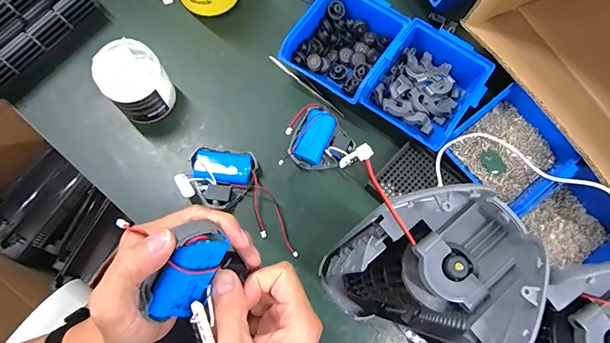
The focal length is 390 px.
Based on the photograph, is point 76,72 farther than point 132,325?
Yes

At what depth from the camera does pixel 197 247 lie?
26.7 cm

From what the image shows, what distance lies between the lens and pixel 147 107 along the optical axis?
0.48 metres

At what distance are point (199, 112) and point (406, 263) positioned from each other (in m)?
0.40

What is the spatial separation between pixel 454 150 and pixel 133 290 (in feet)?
1.30

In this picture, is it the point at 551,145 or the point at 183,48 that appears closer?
the point at 551,145

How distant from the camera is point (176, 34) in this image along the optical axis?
56.5 centimetres

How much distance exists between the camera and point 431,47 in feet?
1.71

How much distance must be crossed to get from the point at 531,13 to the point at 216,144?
0.47m

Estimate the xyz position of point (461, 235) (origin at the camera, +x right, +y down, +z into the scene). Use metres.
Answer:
(0.080, 0.033, 0.202)

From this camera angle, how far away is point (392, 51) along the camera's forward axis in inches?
19.09

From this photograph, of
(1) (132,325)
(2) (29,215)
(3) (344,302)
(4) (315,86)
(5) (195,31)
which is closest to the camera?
(1) (132,325)

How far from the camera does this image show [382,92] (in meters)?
0.52

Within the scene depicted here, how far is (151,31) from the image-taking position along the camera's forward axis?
0.57 m

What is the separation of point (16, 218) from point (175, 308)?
0.99 metres

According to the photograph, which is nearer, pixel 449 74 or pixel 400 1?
pixel 449 74

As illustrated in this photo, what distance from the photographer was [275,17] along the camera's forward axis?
0.57 m

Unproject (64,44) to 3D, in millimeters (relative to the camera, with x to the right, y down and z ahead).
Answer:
(-327, -172, 536)

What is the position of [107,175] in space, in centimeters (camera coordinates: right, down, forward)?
(-25.4, 0.5, 50.7)

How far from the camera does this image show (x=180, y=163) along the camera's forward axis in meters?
0.50

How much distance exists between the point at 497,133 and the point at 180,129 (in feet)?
1.34

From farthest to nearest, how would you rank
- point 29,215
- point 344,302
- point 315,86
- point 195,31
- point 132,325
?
1. point 29,215
2. point 195,31
3. point 315,86
4. point 344,302
5. point 132,325

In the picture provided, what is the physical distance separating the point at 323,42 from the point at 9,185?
38.84 inches
